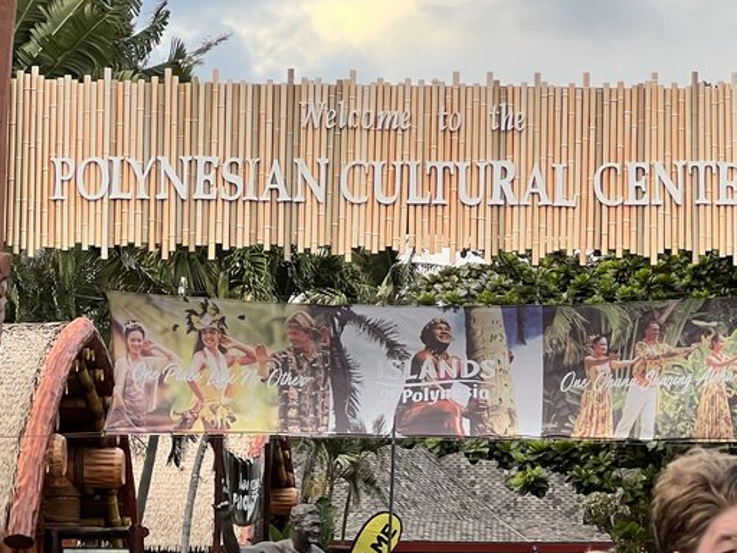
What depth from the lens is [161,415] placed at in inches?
522

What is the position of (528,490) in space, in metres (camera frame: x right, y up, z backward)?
(2.06, -2.74, -22.48)

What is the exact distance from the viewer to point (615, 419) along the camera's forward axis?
1336 centimetres

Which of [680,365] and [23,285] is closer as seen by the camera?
[680,365]

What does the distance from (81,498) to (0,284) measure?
837cm

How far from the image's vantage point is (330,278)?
30673 mm

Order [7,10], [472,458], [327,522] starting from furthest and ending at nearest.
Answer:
1. [327,522]
2. [472,458]
3. [7,10]

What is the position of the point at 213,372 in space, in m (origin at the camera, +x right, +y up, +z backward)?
(-1.17, -0.72, -13.31)

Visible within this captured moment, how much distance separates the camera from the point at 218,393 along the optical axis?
13.3 meters

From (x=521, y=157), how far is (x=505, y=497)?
3051 cm

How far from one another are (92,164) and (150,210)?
20.2 inches

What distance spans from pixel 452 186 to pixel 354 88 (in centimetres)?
99

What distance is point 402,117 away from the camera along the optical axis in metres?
12.4

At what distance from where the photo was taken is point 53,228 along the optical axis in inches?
487

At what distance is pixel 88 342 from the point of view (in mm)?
18004

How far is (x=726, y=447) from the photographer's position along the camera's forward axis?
1896cm

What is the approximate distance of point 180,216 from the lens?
40.7 feet

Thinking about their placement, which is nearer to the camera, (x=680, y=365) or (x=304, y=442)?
(x=680, y=365)

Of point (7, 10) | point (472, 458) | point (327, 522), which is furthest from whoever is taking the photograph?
point (327, 522)

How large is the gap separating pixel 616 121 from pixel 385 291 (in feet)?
57.8

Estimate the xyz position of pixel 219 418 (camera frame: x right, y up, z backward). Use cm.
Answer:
(-112, -107, -1324)

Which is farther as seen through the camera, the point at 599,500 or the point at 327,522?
the point at 327,522

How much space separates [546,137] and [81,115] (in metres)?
3.28
